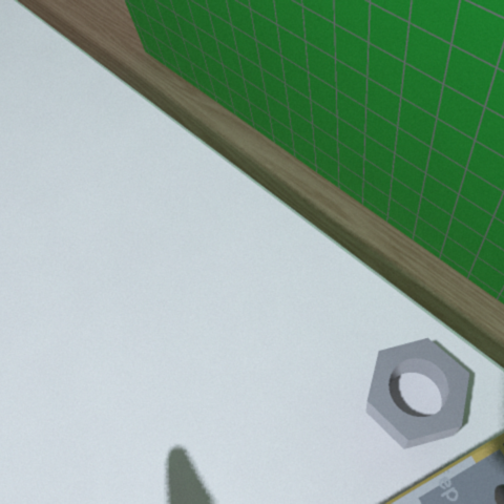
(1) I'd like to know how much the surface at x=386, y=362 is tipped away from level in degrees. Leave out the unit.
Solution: 0
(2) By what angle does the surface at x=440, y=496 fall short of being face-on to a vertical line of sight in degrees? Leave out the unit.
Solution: 0
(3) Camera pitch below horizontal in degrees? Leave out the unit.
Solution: 59
